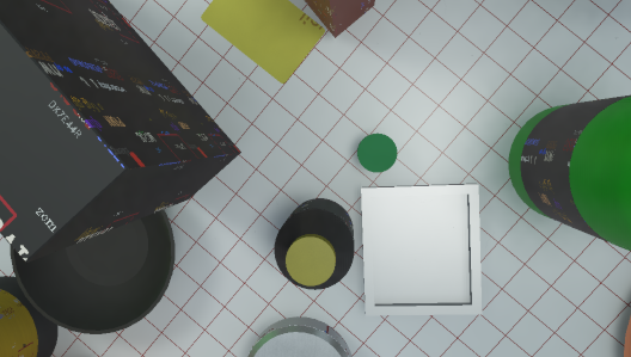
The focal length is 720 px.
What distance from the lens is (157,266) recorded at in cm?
56.9

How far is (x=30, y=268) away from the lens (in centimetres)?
56.1

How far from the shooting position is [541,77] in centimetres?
56.1

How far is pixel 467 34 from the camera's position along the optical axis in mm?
562

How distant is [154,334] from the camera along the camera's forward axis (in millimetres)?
587

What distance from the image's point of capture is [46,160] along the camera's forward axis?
0.916 feet

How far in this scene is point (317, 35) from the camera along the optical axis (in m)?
0.566

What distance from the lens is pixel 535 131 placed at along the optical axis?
1.676 ft

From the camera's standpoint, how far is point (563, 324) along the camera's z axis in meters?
0.571

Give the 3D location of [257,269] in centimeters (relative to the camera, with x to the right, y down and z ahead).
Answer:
(-4.7, 7.3, 58.0)

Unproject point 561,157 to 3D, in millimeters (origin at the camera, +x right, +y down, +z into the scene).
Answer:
(141, -12, 430)

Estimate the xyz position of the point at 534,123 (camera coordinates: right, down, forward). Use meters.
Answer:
(0.156, -0.039, 0.533)
